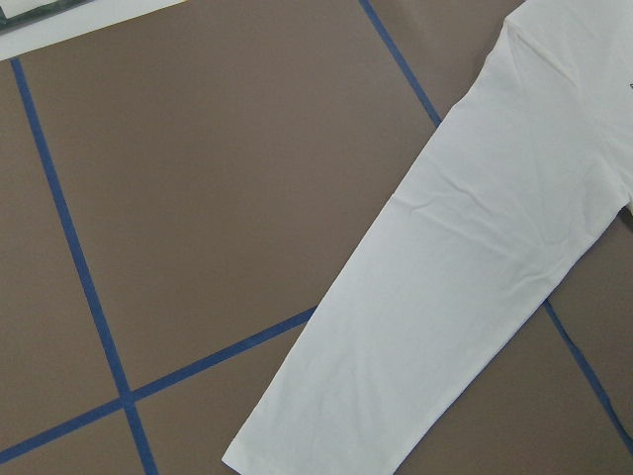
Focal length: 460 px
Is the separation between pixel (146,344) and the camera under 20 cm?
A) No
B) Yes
A)
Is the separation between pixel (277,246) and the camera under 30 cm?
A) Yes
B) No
B)
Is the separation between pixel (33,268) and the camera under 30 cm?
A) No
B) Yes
A)
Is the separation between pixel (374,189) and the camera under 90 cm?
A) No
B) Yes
B)
